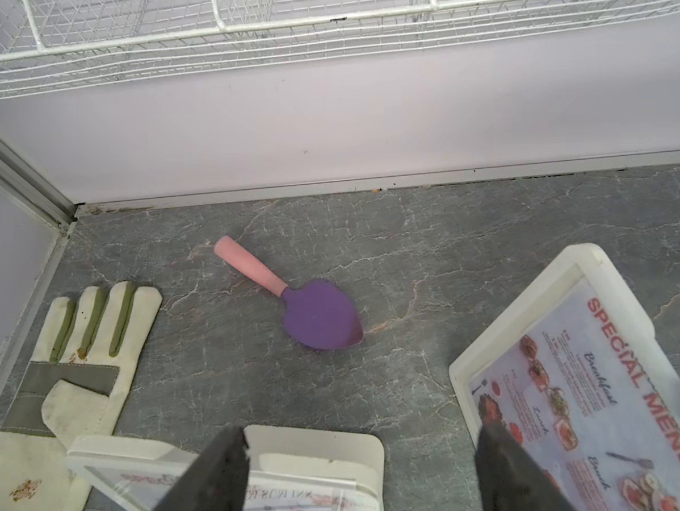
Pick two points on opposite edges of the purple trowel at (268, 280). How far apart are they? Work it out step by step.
Real size ~ 20.7 cm
Edge pixels: (215, 245), (359, 341)
Size in pixels = sqrt((359 - 215)**2 + (341 - 245)**2) = 173 px
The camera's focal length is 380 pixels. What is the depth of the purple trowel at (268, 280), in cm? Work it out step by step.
Depth = focal length * real size / size in pixels = 380 * 20.7 / 173 = 45.5 cm
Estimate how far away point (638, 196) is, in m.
0.482
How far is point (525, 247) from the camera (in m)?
0.464
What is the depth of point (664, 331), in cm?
39.5
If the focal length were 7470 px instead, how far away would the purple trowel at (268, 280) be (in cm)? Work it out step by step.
Depth = focal length * real size / size in pixels = 7470 * 20.7 / 173 = 893.8 cm
